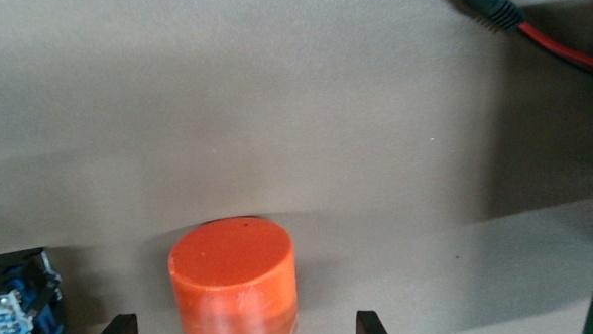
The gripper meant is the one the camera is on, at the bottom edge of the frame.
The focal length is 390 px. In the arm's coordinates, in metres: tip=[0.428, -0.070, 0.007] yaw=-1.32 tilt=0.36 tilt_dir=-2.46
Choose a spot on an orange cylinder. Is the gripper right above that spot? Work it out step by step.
Orange cylinder: at (233, 265)
Where the gripper would land: (248, 322)
Gap right in the picture ≈ -0.005 m
Gap up in the picture ≈ 0.040 m
Picture right, in the arm's axes = (cos(yaw), sin(yaw)) = (cos(-1.32), sin(-1.32)) = (0.248, -0.969)
Picture up, in the arm's axes = (-sin(yaw), cos(yaw)) = (0.969, 0.248)
Move = gap right · picture right + gap up · picture up = -0.005 · (0.248, -0.969) + 0.040 · (0.969, 0.248) = (0.038, 0.015) m
Goal = tip + move = (0.428, -0.070) + (0.038, 0.015) = (0.466, -0.055) m
Distance to move = √(0.038² + 0.015²) = 0.041 m
Lined up (within 0.02 m)? 0.041 ≥ 0.02, so no
